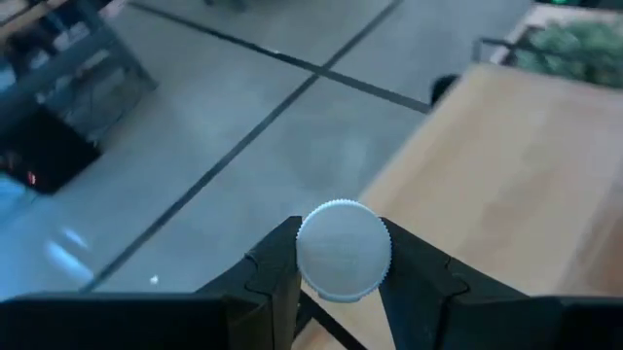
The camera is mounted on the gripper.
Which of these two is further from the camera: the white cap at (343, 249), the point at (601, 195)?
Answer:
The point at (601, 195)
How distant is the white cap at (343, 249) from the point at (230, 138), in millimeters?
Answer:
1994 mm
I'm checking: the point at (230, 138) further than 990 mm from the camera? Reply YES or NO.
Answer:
YES
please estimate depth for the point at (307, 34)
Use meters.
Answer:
2.470 m
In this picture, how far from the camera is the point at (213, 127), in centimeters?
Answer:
209.8 cm
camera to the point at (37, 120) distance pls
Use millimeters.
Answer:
1973 mm
